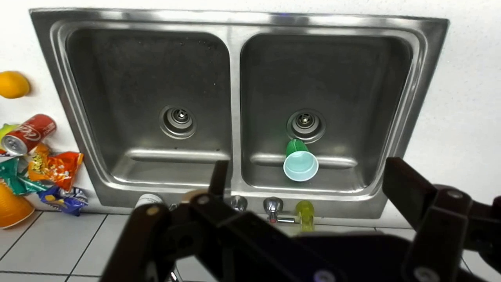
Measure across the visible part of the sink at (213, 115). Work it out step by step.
Actual span ≈ 83.3 cm
Opposite edges: (64, 111), (415, 121)
Span in pixels = √((415 - 64)² + (121 - 111)²) = 351 px
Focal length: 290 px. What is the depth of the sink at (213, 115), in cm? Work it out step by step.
Depth = focal length × actual span / span in pixels = 290 × 83.3 / 351 = 68.8 cm
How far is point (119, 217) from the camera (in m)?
0.875
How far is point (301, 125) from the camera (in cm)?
86.6
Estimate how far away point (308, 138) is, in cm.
86.2
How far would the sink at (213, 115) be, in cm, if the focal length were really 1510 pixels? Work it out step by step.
Depth = focal length × actual span / span in pixels = 1510 × 83.3 / 351 = 358.4 cm
